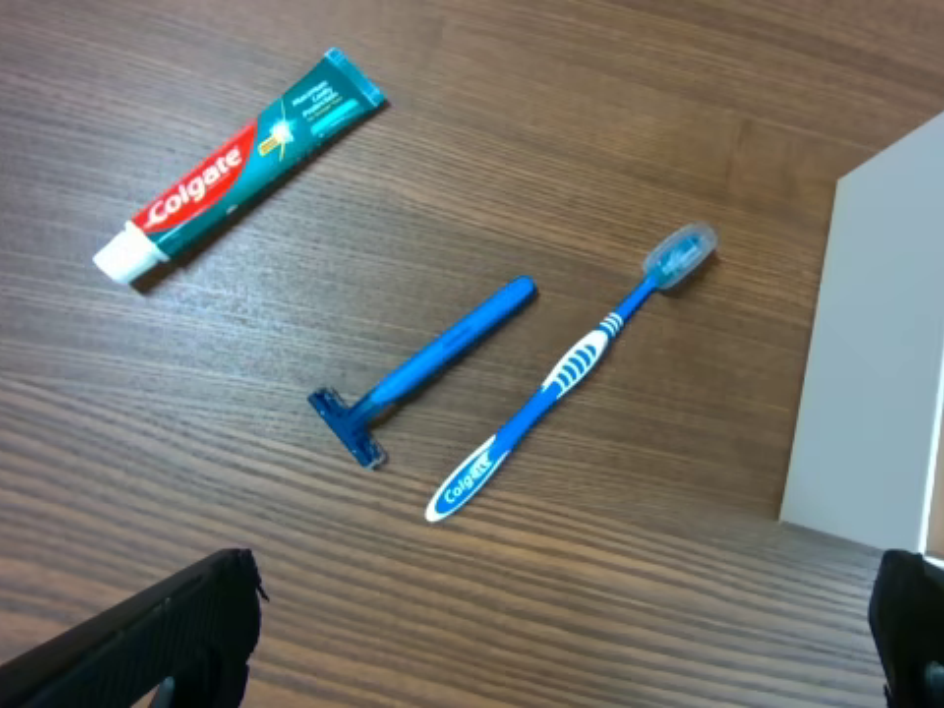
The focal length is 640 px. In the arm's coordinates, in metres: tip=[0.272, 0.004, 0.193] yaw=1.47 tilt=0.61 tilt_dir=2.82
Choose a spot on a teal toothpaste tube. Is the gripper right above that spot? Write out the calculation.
Teal toothpaste tube: at (335, 97)
Going straight down, the gripper lands at: (499, 486)
Offset right in the image ≈ -0.081 m
Offset up in the image ≈ 0.179 m
Image right, in the arm's axes = (cos(yaw), sin(yaw)) = (cos(1.47), sin(1.47)) = (0.101, 0.995)
Image up, in the arm's axes = (-sin(yaw), cos(yaw)) = (-0.995, 0.101)
Move = offset right × image right + offset up × image up = -0.081 × (0.101, 0.995) + 0.179 × (-0.995, 0.101) = (-0.186, -0.063) m
New position = tip + move = (0.272, 0.004) + (-0.186, -0.063) = (0.086, -0.059) m
Distance to move = √((-0.186)² + (-0.063)²) = 0.196 m
Lined up (within 0.02 m)? 0.196 ≥ 0.02, so no
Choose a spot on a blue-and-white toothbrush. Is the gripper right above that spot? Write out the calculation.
Blue-and-white toothbrush: at (683, 248)
Going straight down, the gripper lands at: (499, 486)
Offset right in the image ≈ 0.083 m
Offset up in the image ≈ 0.112 m
Image right, in the arm's axes = (cos(yaw), sin(yaw)) = (cos(1.47), sin(1.47)) = (0.101, 0.995)
Image up, in the arm's axes = (-sin(yaw), cos(yaw)) = (-0.995, 0.101)
Move = offset right × image right + offset up × image up = 0.083 × (0.101, 0.995) + 0.112 × (-0.995, 0.101) = (-0.103, 0.094) m
New position = tip + move = (0.272, 0.004) + (-0.103, 0.094) = (0.169, 0.098) m
Distance to move = √((-0.103)² + 0.094²) = 0.139 m
Lined up (within 0.02 m)? 0.139 ≥ 0.02, so no
